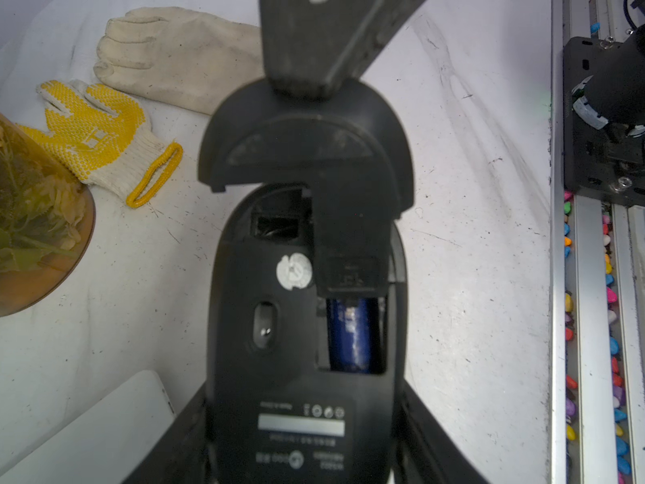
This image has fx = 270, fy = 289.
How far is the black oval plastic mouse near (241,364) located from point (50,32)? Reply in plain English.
It comes to 57.0 centimetres.
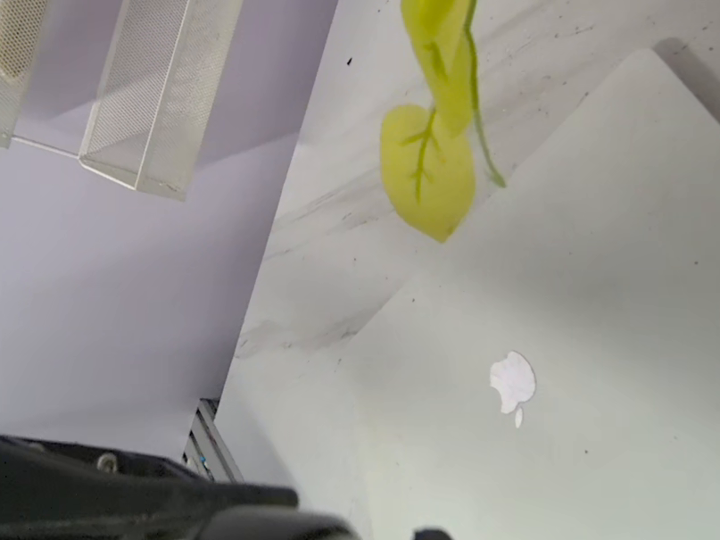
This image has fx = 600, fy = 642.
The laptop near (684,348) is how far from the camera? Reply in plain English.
29.2 centimetres or so.
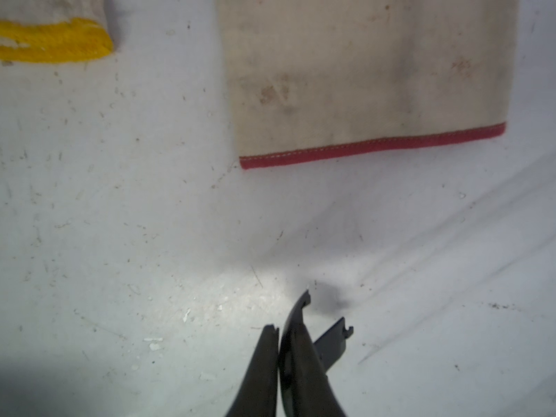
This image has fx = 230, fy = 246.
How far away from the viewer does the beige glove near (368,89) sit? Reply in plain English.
Roughly 10.8 centimetres from the viewpoint.
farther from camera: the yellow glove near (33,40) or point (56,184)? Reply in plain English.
Farther: point (56,184)
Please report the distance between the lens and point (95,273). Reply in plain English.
Roughly 13.3 centimetres.
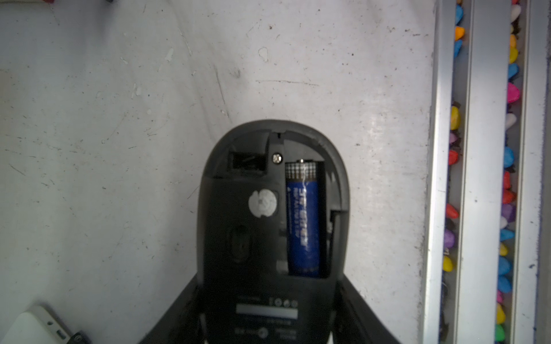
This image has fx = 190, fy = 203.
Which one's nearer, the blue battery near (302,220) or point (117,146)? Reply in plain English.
The blue battery near (302,220), it seems.
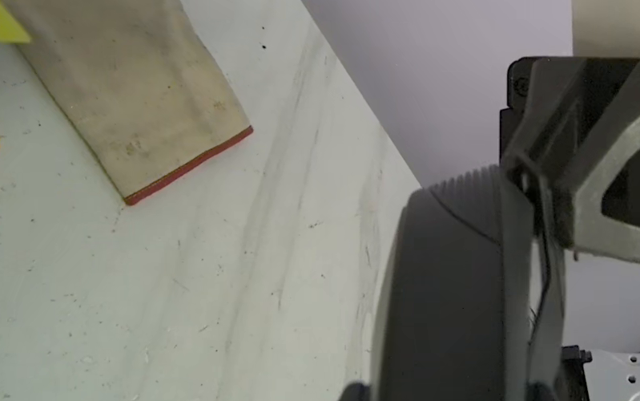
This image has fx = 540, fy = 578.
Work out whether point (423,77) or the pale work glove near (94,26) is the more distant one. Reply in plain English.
Point (423,77) is the more distant one.
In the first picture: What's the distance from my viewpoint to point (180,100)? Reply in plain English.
Roughly 30.4 centimetres from the viewpoint.
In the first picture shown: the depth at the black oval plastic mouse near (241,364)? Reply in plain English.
7.3 centimetres.
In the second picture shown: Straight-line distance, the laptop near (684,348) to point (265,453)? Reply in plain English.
Straight line: 42.4 centimetres.
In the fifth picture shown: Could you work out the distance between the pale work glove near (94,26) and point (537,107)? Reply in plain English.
Somewhere around 34.2 centimetres.
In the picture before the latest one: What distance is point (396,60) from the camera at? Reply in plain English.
Somewhere near 12.6 centimetres.
